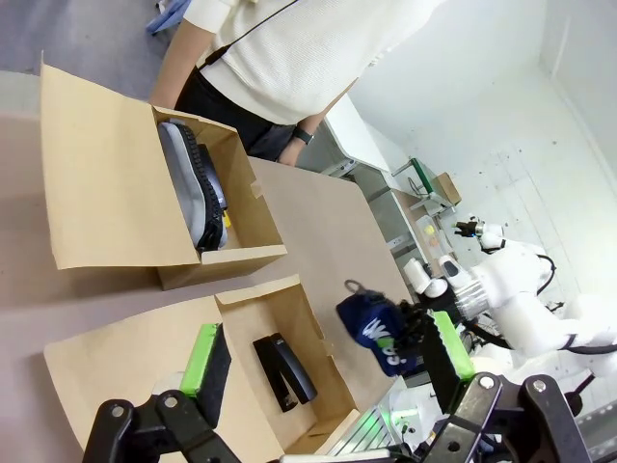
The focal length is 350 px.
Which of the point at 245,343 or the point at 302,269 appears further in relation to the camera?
the point at 302,269

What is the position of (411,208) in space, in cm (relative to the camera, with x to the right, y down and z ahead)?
(67.1, -18.1, 221.7)

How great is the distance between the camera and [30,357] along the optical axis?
9.96 inches

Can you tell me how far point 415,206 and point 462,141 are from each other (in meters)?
1.469

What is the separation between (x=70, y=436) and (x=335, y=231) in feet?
2.534

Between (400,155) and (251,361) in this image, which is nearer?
(251,361)

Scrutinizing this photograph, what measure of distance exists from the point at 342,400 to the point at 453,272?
30.1cm

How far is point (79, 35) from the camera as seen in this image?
145.0 cm

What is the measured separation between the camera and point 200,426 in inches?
3.18

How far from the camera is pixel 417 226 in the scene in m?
2.140

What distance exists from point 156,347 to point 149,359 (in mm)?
14

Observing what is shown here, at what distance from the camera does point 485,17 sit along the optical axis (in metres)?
2.017

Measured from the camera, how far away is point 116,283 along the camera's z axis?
379mm

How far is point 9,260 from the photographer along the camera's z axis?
0.272m

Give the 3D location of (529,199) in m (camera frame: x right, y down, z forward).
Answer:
(2.118, -0.358, 2.876)

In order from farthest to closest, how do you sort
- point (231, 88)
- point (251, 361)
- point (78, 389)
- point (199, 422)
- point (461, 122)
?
1. point (461, 122)
2. point (231, 88)
3. point (251, 361)
4. point (78, 389)
5. point (199, 422)

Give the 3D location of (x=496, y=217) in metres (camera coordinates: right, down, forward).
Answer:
(1.817, -0.185, 3.057)

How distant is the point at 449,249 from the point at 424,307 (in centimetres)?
222.3

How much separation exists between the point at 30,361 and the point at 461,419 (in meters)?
0.368

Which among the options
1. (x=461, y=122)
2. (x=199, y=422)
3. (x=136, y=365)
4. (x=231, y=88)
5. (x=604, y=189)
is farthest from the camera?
(x=461, y=122)

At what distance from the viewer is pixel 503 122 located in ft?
9.823

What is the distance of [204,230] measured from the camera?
0.420m

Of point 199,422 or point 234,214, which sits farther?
point 234,214
